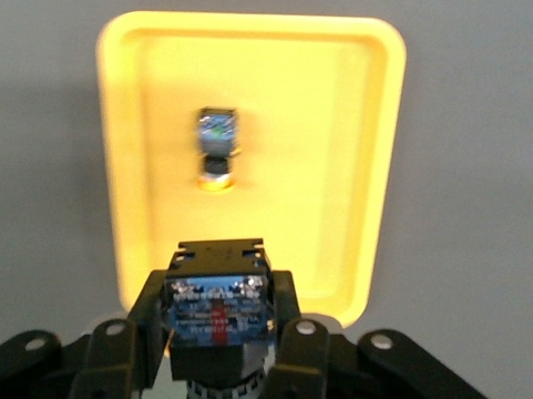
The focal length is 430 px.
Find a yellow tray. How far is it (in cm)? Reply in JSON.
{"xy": [311, 83], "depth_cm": 40.6}
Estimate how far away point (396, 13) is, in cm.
38.3
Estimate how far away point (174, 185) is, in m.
0.446
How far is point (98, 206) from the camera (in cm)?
46.1
